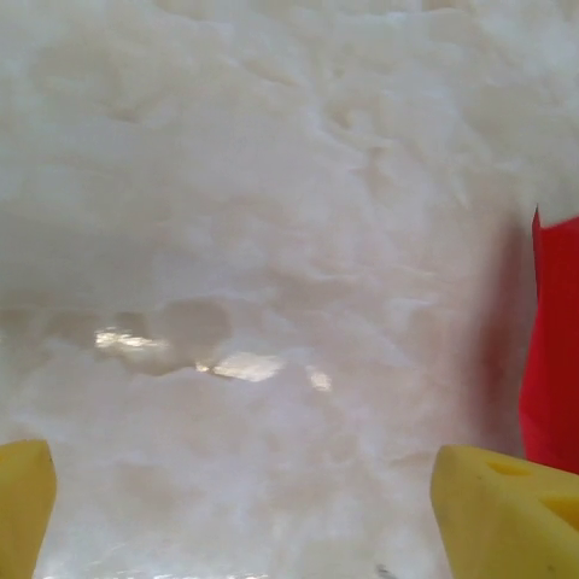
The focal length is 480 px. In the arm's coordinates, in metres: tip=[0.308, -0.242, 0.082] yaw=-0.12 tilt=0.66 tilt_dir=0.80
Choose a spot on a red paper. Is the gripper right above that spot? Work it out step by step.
Red paper: at (577, 401)
Spot straight below the gripper: (153, 405)
Error right in the image ~ 0.137 m
Error up in the image ~ 0.000 m
Image right, in the arm's axes = (cos(yaw), sin(yaw)) = (cos(-0.12), sin(-0.12)) = (0.993, -0.120)
Image up, in the arm's axes = (-sin(yaw), cos(yaw)) = (0.120, 0.993)
Move = error right * image right + error up * image up = 0.137 * (0.993, -0.120) + 0.000 * (0.120, 0.993) = (0.136, -0.016) m
Goal = tip + move = (0.308, -0.242) + (0.136, -0.016) = (0.444, -0.258) m
Distance to move = sqrt(0.136**2 + (-0.016)**2) = 0.137 m
Lined up (within 0.02 m)? 0.137 >= 0.02, so no
